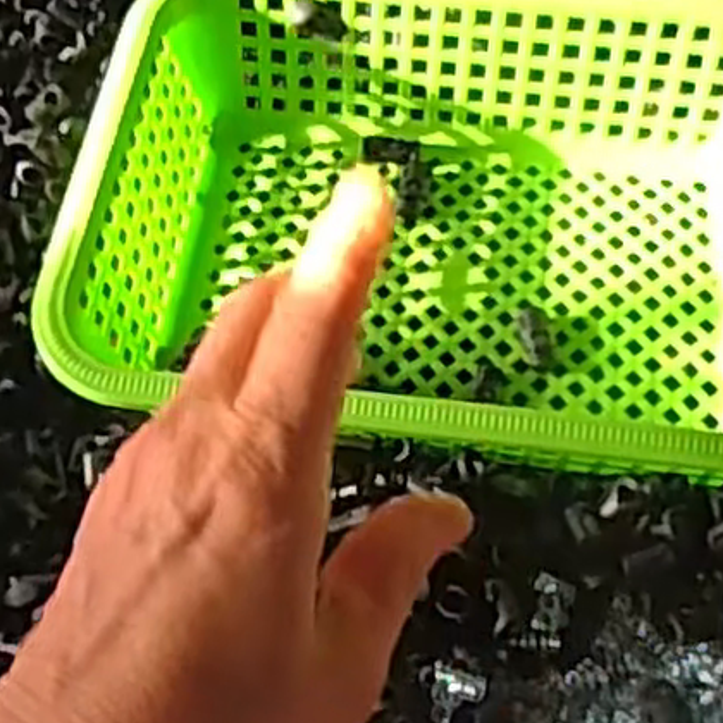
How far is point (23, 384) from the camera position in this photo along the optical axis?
0.469 meters

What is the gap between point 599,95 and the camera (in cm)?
52.2

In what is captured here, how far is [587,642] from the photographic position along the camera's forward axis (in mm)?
412

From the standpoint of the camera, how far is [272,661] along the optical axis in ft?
0.769

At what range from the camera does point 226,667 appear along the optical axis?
9.06 inches

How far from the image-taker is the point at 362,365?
0.485 meters

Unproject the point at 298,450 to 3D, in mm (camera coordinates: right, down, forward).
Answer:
(-13, 18, 243)

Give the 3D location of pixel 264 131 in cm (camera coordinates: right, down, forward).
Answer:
(-4.7, -11.2, 55.5)

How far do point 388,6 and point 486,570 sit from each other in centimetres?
25.1

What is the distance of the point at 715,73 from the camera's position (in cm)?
50.5

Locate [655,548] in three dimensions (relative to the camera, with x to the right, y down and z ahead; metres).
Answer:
(0.102, 0.065, 0.417)

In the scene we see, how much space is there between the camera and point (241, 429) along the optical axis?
0.800 feet

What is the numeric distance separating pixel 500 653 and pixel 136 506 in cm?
19.2

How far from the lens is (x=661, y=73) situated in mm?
509

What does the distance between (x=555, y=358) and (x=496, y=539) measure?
0.105 m

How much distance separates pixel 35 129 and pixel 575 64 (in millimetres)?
246

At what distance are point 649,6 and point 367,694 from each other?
0.346 meters

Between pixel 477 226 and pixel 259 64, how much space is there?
12.6cm
